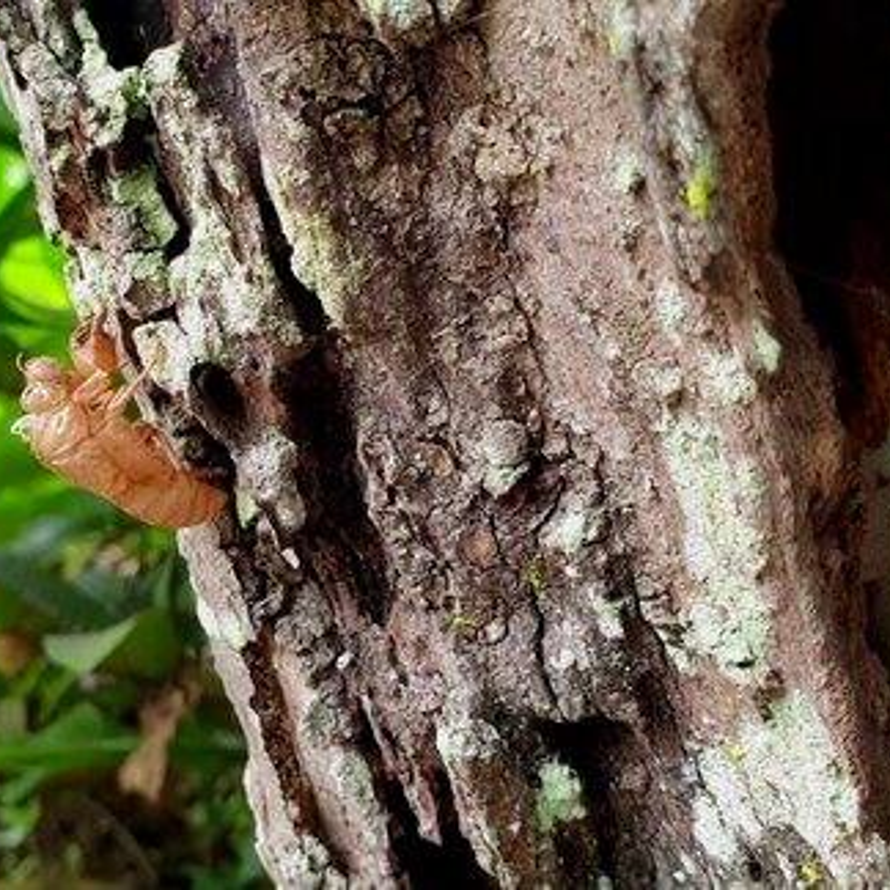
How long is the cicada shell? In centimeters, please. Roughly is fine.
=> about 3 centimeters
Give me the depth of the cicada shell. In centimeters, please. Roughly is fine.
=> about 33 centimeters
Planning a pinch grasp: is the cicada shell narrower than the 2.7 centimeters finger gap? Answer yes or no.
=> yes
